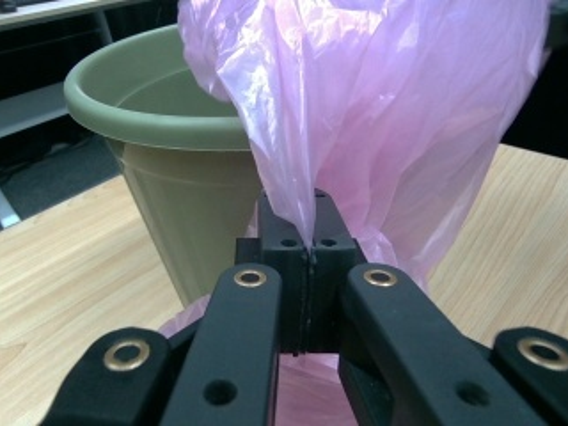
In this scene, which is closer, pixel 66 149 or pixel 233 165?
pixel 233 165

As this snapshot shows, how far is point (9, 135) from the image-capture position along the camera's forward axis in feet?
5.831

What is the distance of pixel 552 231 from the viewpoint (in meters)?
0.377

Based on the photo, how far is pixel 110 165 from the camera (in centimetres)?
184.0

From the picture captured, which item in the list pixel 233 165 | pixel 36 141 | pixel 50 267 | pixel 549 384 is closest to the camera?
pixel 549 384

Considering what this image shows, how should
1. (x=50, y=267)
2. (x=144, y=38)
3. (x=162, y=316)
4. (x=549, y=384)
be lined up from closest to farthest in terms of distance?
(x=549, y=384) < (x=144, y=38) < (x=162, y=316) < (x=50, y=267)

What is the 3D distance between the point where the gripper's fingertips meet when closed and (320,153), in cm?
2.6

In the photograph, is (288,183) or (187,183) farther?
(187,183)

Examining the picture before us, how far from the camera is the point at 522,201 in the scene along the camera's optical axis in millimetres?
415

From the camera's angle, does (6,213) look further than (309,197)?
Yes

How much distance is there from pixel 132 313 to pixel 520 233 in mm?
363

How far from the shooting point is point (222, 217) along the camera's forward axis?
0.169 meters

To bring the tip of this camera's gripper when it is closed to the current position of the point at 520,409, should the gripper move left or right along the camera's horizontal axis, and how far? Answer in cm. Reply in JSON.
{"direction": "right", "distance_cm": 2.6}

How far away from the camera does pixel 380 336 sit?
0.205ft

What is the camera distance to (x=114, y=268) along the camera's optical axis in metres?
0.357

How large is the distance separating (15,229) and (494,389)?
489mm

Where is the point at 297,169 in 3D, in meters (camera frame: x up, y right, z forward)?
(0.011, 0.003, 0.098)

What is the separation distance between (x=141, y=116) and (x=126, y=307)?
0.752 ft

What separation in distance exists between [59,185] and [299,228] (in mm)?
1924

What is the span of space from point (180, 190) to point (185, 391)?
0.406ft

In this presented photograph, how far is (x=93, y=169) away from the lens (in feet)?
5.959

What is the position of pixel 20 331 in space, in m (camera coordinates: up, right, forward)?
(-0.098, -0.218, 0.303)

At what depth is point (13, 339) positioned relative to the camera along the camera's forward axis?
0.296 meters

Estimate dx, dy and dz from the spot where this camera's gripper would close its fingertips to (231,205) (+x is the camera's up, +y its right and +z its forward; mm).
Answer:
(11, -25, 49)

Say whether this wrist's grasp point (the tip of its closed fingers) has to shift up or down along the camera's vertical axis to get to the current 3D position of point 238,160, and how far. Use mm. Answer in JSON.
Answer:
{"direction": "up", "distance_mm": 27}

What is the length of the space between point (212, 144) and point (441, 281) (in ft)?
0.888

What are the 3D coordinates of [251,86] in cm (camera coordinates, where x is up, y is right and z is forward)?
(3.4, -0.9, 10.1)
